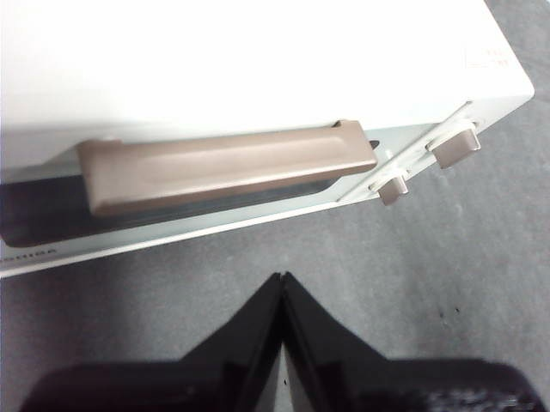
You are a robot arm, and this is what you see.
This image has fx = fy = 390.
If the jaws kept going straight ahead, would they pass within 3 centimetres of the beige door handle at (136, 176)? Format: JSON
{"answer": false}
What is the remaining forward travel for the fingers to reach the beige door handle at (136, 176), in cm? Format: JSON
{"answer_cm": 4.1}
